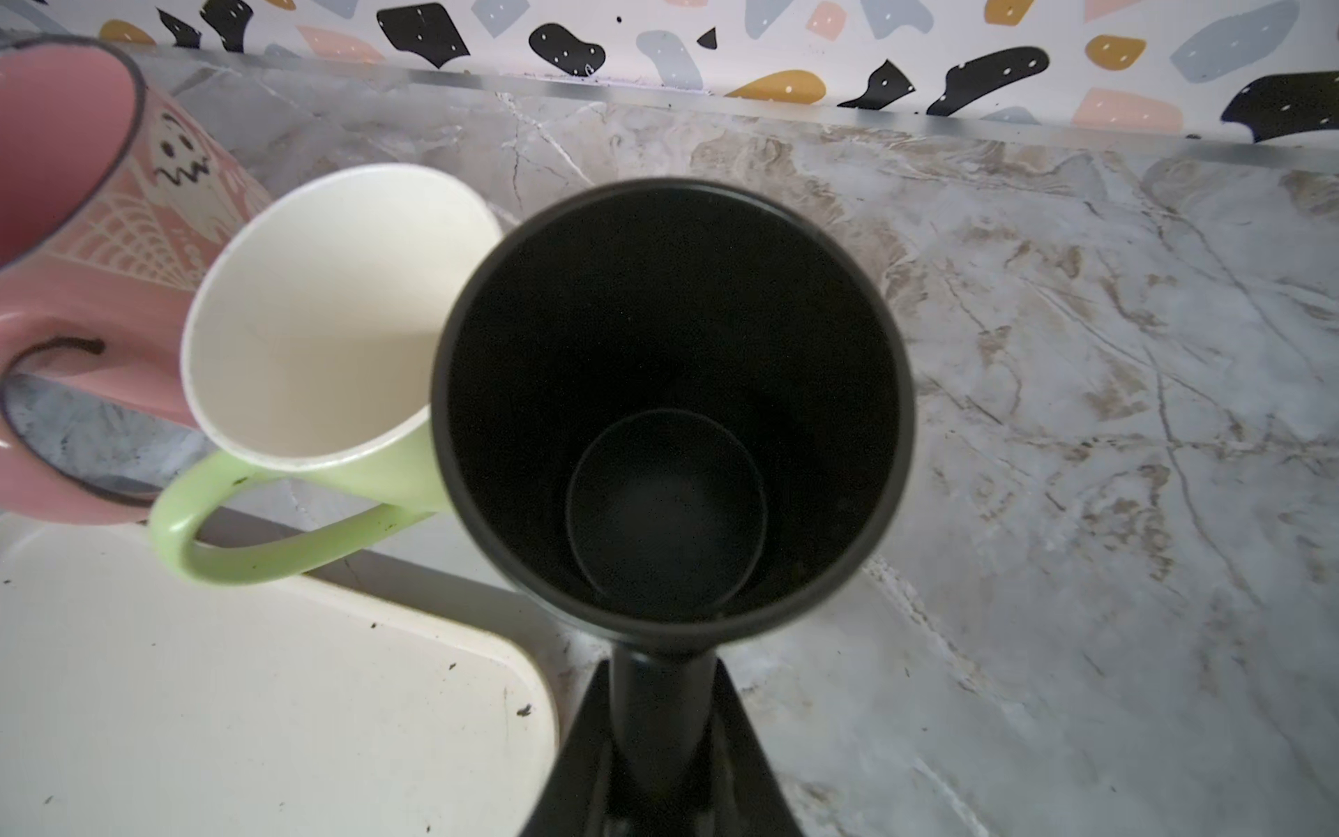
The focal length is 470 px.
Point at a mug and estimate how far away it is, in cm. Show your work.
Pixel: (332, 286)
Endpoints: (287, 575), (364, 166)
Size in the image = √((364 - 287)² + (575 - 166)²) = 416 px
Real size ≈ 11.6 cm
Depth = focal length × real size / size in the image = 470 × 11.6 / 416 = 13.1 cm
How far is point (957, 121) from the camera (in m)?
0.276
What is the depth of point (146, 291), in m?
0.128
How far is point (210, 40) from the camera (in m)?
0.349
